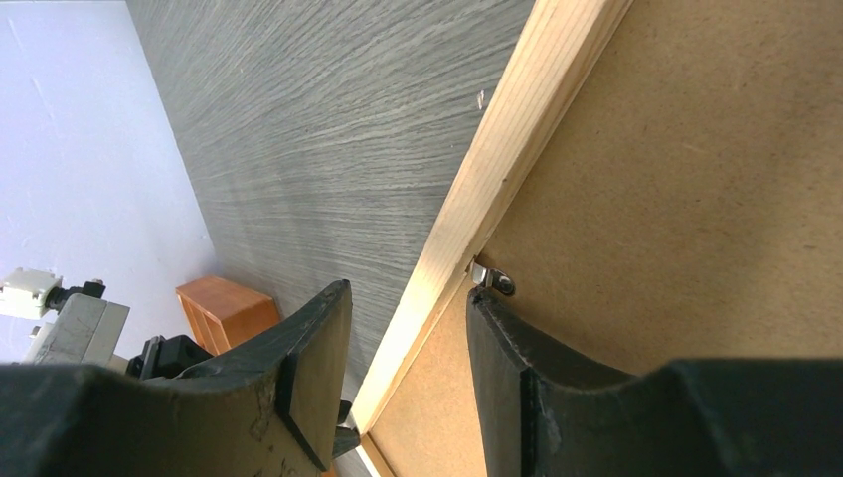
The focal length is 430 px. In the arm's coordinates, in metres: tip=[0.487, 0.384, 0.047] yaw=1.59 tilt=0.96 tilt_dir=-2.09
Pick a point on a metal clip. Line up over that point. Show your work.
Metal clip: at (487, 277)
Going straight down, the gripper lands at: (433, 284)
Gap right in the picture ≈ 0.018 m
Gap up in the picture ≈ 0.008 m
Picture right, in the arm's axes = (cos(yaw), sin(yaw)) = (cos(1.59), sin(1.59)) = (-0.019, 1.000)
Picture up, in the arm's axes = (-sin(yaw), cos(yaw)) = (-1.000, -0.019)
Move = gap right * picture right + gap up * picture up = 0.018 * (-0.019, 1.000) + 0.008 * (-1.000, -0.019) = (-0.008, 0.018) m
Goal = tip + move = (0.487, 0.384) + (-0.008, 0.018) = (0.479, 0.402) m
Distance to move = sqrt((-0.008)^2 + 0.018^2) = 0.01970 m
Lined up already (within 0.02 m)? 0.01970 < 0.02, so yes
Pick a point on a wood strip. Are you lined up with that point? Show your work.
Wood strip: at (569, 29)
Going straight down, the gripper lands at: (433, 284)
Gap right in the picture ≈ 0.044 m
Gap up in the picture ≈ 0.083 m
Picture right, in the arm's axes = (cos(yaw), sin(yaw)) = (cos(1.59), sin(1.59)) = (-0.019, 1.000)
Picture up, in the arm's axes = (-sin(yaw), cos(yaw)) = (-1.000, -0.019)
Move = gap right * picture right + gap up * picture up = 0.044 * (-0.019, 1.000) + 0.083 * (-1.000, -0.019) = (-0.084, 0.042) m
Goal = tip + move = (0.487, 0.384) + (-0.084, 0.042) = (0.403, 0.426) m
Distance to move = sqrt((-0.084)^2 + 0.042^2) = 0.094 m
Lined up (within 0.02 m)? 0.094 >= 0.02, so no
